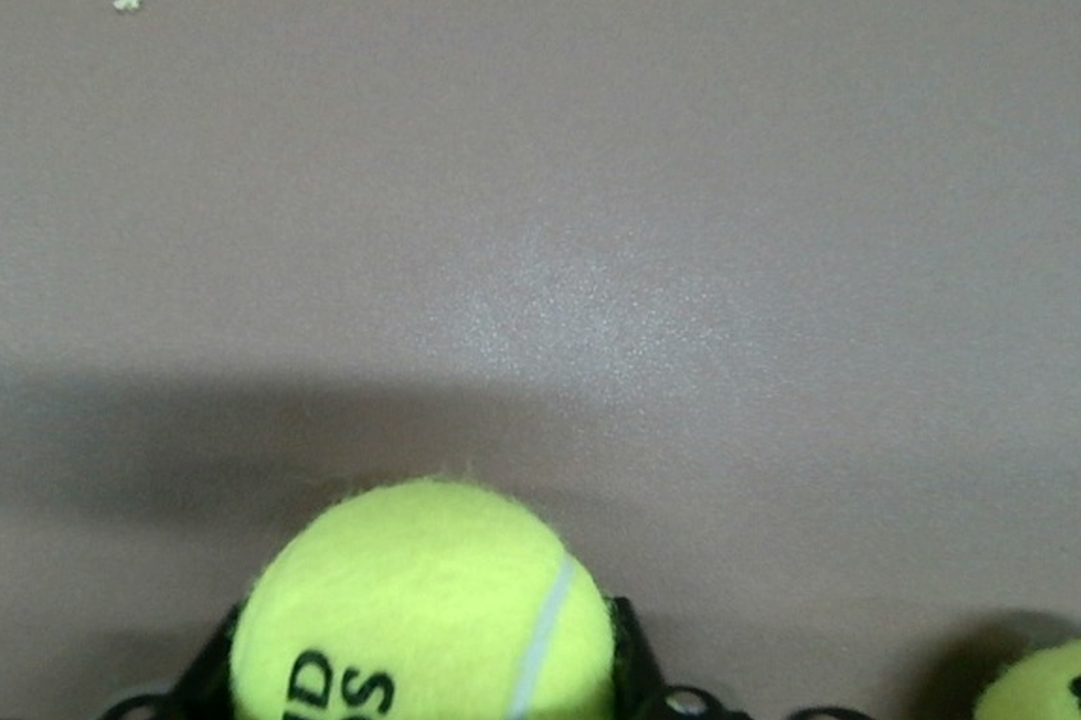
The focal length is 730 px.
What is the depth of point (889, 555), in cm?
16.6
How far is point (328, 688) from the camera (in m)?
0.109
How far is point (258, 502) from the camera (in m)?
0.160
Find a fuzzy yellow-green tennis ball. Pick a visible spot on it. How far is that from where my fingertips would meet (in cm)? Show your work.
Where the fingertips would meet: at (434, 639), depth ≈ 16.4 cm
Fuzzy yellow-green tennis ball: at (422, 649), depth ≈ 11.0 cm
Ahead = object depth - fingertip depth = 11.0 - 16.4 = -5.4 cm
Right of the fingertips ≈ 0.2 cm
Down from the fingertips ≈ -1.8 cm
Distance = sqrt(ahead^2 + right^2 + down^2) = sqrt((-5.4)^2 + 0.2^2 + (-1.8)^2) = 5.7 cm
